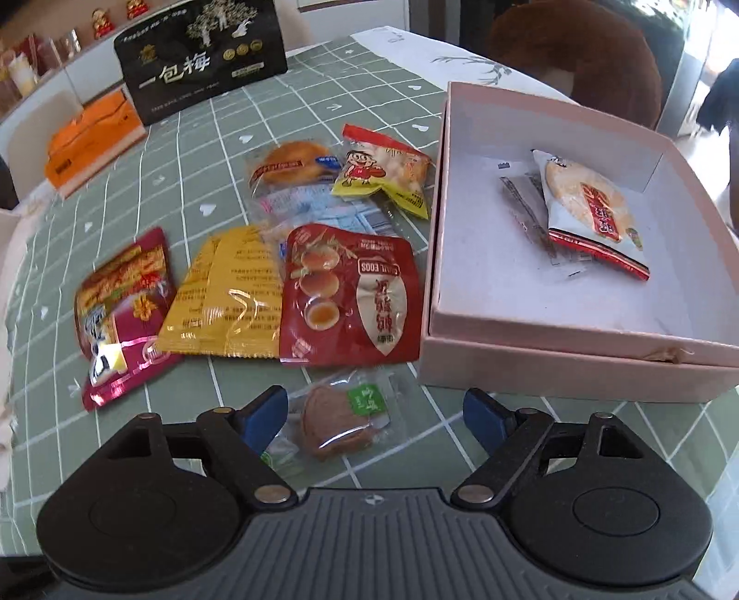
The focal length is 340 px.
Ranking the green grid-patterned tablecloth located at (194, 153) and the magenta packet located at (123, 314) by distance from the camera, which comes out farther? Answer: green grid-patterned tablecloth
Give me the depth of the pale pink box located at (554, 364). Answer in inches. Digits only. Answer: 4.7
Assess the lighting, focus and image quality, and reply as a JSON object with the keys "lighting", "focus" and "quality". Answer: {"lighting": "bright indoor light, with glare on the shiny wrappers and a bright area at the right", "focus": "main objects fairly clear, fine details soft", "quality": "moderate, with small print hard to read"}
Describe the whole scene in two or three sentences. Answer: A black two-fingered gripper with blue pads reaches over a table covered with a green and white grid-patterned cloth. Several packaged snacks in red, yellow, magenta and clear wrappers lie on the table beside an open pink box that already holds a couple of packets. Behind them are an orange package, a black package with Chinese writing, and a brown rounded chair back.
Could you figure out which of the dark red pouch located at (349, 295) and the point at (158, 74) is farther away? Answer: point at (158, 74)
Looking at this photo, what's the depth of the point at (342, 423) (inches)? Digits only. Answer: 6.1
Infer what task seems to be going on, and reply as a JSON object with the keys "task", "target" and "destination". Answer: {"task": "probably packing snacks into a box", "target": "perhaps the clear-wrapped brown snack between the gripper fingers", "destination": "probably the open pink box"}
